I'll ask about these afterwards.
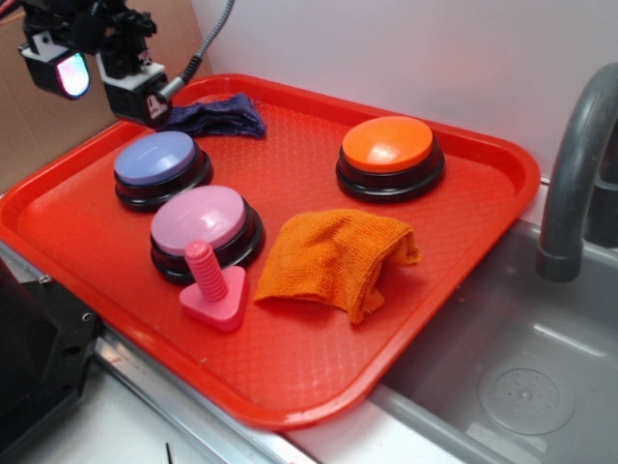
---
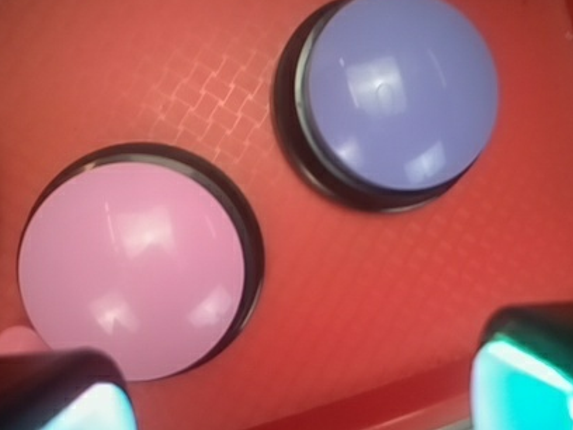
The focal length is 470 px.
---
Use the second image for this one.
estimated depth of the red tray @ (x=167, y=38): 7.0 inches
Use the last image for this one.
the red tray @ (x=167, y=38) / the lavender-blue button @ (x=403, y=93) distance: 3.6 inches
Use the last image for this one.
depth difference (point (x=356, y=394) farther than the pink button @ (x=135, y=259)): 1.8 inches
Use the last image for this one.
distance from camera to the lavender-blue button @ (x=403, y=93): 6.2 inches
